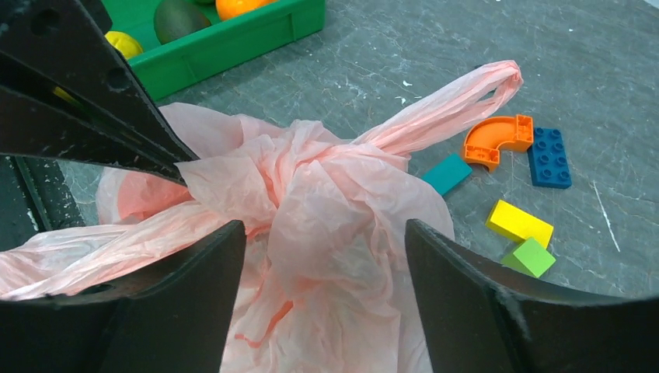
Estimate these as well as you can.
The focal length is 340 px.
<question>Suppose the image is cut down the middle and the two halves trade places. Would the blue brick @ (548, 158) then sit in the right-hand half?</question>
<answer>no</answer>
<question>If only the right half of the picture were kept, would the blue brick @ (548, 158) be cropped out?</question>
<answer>no</answer>
